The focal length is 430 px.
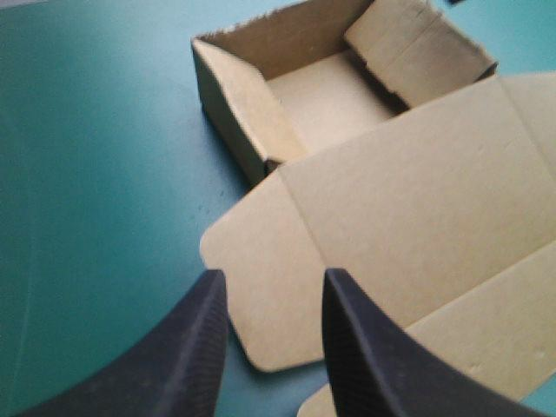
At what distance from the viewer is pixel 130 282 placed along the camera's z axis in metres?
0.42

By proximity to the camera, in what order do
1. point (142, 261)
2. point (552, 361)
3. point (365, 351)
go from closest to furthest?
point (365, 351)
point (552, 361)
point (142, 261)

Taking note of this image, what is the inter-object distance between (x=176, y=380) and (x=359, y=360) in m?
0.03

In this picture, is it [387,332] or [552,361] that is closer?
[387,332]

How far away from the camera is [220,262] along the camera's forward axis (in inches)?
14.87

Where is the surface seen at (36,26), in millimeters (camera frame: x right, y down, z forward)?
(-337, -227, 612)

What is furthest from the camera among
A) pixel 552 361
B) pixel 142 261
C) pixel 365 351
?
pixel 142 261

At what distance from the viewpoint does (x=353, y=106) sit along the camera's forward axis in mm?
540

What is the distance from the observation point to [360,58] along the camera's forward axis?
1.905 ft

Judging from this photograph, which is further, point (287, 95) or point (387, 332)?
point (287, 95)

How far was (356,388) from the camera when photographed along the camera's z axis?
8.2 centimetres

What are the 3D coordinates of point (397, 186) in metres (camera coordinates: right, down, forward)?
(0.103, -0.001, 0.362)

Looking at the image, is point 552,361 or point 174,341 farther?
point 552,361

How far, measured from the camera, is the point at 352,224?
35.2 centimetres

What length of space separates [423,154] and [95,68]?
17.21 inches

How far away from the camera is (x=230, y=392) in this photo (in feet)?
1.23

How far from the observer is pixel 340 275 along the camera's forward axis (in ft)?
0.36

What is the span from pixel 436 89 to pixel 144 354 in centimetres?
47.4

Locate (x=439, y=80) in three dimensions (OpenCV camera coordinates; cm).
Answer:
(18.1, -11.8, 47.6)

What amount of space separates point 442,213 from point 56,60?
20.46 inches

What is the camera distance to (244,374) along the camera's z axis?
0.38 meters

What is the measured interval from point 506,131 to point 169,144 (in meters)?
0.35

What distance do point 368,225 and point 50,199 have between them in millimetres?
343
